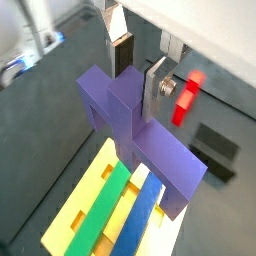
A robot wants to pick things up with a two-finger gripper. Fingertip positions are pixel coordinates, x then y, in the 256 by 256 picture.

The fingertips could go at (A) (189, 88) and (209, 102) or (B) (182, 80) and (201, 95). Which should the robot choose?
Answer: B

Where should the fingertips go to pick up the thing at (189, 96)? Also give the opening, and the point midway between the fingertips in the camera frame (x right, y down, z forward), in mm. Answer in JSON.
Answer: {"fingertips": [[182, 81], [201, 95]], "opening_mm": 68, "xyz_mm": [207, -96, 485]}

